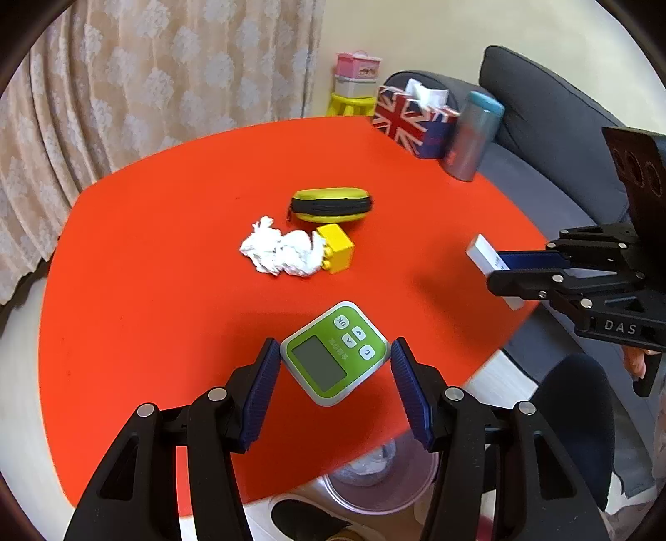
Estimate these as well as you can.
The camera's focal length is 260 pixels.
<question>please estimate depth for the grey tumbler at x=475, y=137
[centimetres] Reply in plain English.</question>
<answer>The grey tumbler at x=475, y=137 has a depth from the camera of 31.8 cm.</answer>
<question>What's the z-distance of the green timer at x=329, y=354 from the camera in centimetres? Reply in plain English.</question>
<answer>From the lens, the green timer at x=329, y=354 is about 12.0 cm away.</answer>
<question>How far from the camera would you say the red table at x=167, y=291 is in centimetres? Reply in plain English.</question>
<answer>Looking through the camera, the red table at x=167, y=291 is about 20.0 cm away.</answer>
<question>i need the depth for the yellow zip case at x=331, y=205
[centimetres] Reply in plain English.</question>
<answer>As far as I can tell, the yellow zip case at x=331, y=205 is 21.3 cm from the camera.</answer>
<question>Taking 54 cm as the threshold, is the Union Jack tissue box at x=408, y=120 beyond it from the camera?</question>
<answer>nope</answer>
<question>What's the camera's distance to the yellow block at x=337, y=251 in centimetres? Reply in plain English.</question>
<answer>The range from the camera to the yellow block at x=337, y=251 is 21.2 cm.</answer>
